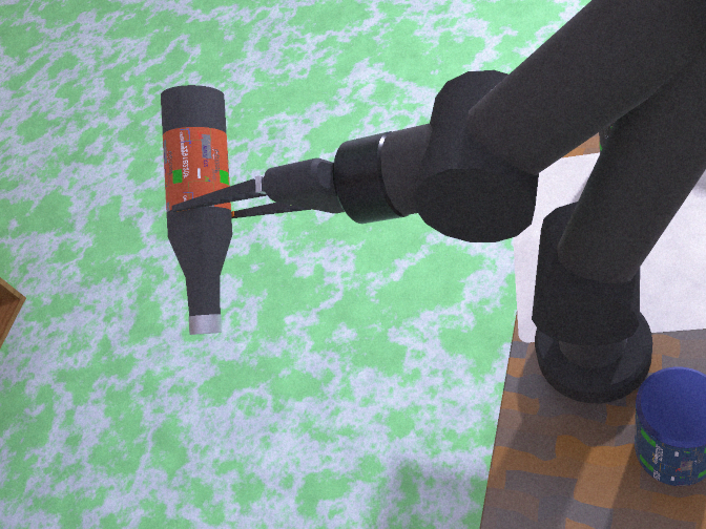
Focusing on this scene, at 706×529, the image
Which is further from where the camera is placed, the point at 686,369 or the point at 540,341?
the point at 540,341

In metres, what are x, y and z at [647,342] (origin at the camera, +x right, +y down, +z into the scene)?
(0.298, 0.079, 0.719)

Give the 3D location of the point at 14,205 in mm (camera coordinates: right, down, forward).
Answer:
(-1019, -179, 2238)

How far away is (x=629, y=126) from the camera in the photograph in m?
0.464

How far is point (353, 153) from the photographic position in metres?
0.579

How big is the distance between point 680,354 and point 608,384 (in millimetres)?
95

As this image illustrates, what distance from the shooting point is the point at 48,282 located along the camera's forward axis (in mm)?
1999

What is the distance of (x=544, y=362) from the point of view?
0.741 m

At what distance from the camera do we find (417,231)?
1717 millimetres

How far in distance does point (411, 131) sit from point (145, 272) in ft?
4.834

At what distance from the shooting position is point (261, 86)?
2209 mm

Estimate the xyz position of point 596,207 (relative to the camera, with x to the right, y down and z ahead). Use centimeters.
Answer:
(18.1, -4.3, 53.2)

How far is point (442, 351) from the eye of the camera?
1518 mm

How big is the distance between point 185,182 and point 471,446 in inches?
35.85

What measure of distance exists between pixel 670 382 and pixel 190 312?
436 millimetres

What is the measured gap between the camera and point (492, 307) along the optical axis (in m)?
1.540

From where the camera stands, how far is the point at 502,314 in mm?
1523

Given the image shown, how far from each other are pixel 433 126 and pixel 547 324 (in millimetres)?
214

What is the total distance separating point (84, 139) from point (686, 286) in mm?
2005
